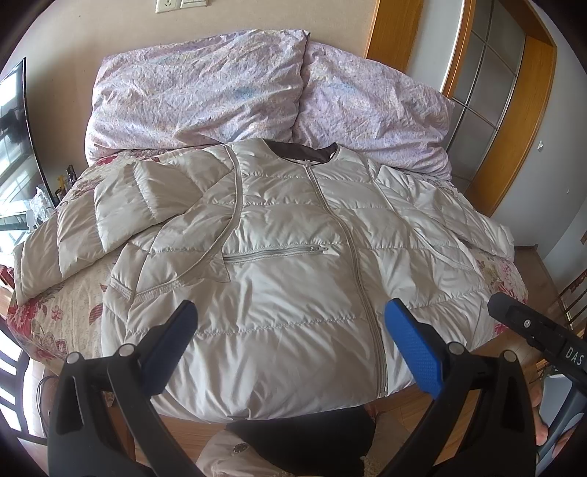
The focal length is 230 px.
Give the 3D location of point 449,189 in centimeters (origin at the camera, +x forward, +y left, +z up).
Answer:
(62.3, -54.0, 17.4)

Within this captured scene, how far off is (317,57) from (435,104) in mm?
430

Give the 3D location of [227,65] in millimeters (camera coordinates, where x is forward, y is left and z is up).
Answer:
(424, 164, 438)

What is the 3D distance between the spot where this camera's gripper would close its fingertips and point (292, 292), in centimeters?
10.1

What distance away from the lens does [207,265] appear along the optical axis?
251mm

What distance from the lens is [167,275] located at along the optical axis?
22.3 centimetres

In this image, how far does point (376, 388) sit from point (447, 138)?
1.507m

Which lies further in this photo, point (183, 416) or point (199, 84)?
point (199, 84)

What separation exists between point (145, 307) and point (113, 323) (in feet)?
0.149

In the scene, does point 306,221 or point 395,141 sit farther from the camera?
point 395,141

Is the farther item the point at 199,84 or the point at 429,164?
the point at 429,164

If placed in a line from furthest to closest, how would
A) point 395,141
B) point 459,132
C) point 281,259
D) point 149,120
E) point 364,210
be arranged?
1. point 459,132
2. point 395,141
3. point 149,120
4. point 364,210
5. point 281,259

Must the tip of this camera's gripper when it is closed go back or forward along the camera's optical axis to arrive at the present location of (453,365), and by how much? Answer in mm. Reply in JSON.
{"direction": "back", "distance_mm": 77}

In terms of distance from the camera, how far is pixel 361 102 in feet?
1.660

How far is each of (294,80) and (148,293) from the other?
0.571 m

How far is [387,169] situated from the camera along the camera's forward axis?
0.518 meters

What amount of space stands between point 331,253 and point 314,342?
11.6cm

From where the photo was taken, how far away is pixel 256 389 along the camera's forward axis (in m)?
0.159

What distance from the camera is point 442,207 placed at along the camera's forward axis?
44.6 centimetres

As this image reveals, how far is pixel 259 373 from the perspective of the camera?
16.9 centimetres

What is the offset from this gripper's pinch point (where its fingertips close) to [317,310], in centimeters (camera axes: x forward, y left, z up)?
(8.8, -2.5, -3.7)

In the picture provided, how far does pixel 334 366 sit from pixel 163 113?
634mm

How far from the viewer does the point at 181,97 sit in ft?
1.448

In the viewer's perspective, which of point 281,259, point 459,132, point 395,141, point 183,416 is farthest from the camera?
point 459,132

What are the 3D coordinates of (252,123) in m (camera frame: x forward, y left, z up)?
(0.489, 0.097, 0.281)

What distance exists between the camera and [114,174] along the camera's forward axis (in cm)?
31.3

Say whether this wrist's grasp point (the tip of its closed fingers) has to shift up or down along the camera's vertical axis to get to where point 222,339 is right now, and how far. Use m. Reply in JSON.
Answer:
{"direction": "down", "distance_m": 0.059}
